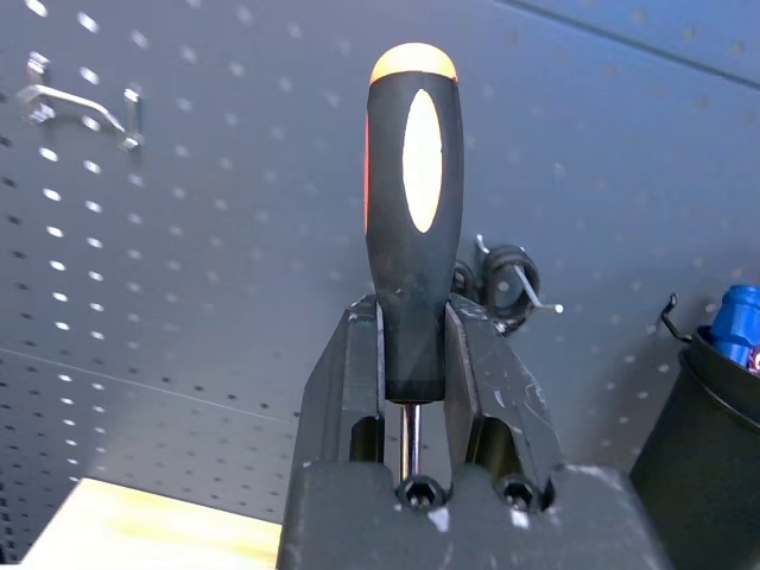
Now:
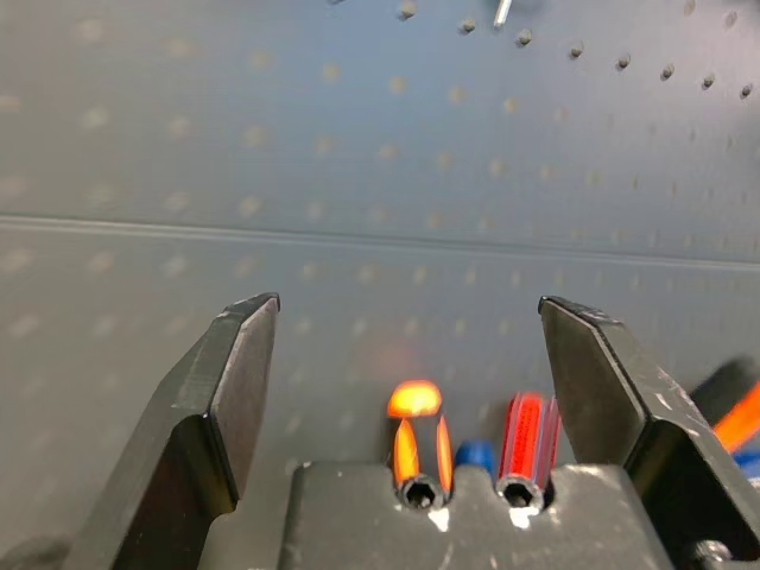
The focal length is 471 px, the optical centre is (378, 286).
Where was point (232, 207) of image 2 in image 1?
[668, 33]
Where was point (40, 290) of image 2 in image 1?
[504, 72]
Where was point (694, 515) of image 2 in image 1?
on the gripper
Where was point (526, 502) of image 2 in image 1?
on the gripper
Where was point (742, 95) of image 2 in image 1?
out of view
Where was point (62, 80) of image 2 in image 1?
out of view
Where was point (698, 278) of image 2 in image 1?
out of view
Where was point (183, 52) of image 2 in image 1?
out of view
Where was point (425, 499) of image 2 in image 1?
on the gripper
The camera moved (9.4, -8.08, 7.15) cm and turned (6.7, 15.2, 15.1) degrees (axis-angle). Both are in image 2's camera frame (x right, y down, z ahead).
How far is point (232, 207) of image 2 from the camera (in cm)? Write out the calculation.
Same point in image 1: (668, 33)
Lens distortion: small
Corrected for the turn = (668, 33) rotated by (-6.7, -15.2, -15.1) degrees = (452, 78)
Shift in x = 452 - 232 = 220 px
Pixels from centre = 452 - 378 = 74 px
Depth = (focal length × move right - pixels from centre × move ahead) / shift = (471 × 9.4 - 74 × 7.15) / 220 = (4427.4 - 529.1) / 220 = 3898.3 / 220 = 17.7 cm
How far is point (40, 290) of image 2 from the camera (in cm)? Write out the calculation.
Same point in image 1: (504, 72)
Lens distortion: small
Corrected for the turn = (504, 72) rotated by (-6.7, -15.2, -15.1) degrees = (326, 131)
Shift in x = 326 - 40 = 286 px
Pixels from centre = 326 - 378 = -52 px
Depth = (focal length × move right - pixels from centre × move ahead) / shift = (471 × 9.4 - (-52) × 7.15) / 286 = (4427.4 - (-371.8)) / 286 = 4799.2 / 286 = 16.8 cm
